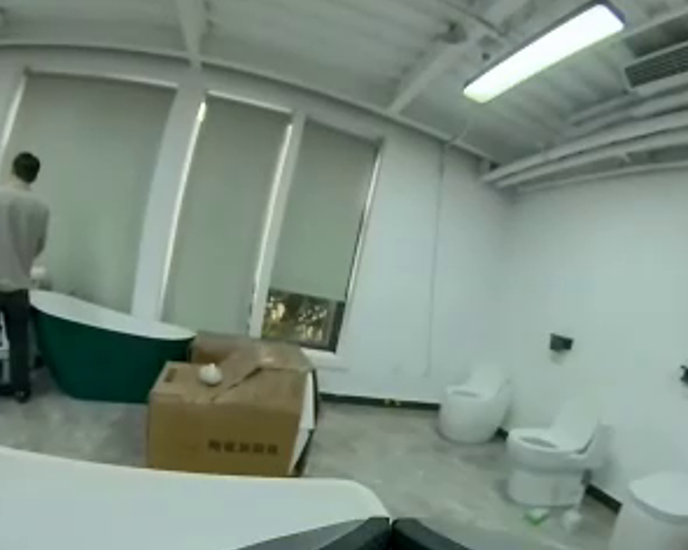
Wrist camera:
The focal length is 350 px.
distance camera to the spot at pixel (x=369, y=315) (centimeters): 313.2
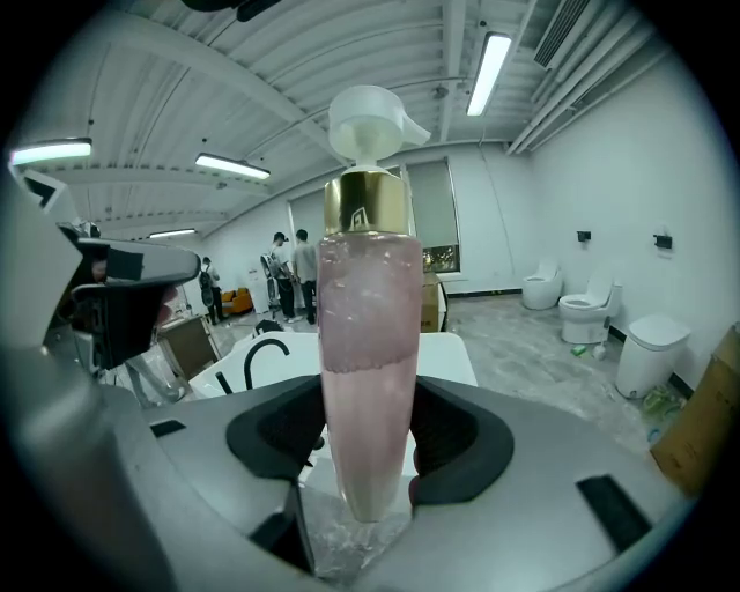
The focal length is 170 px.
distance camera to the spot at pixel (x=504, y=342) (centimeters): 144.8
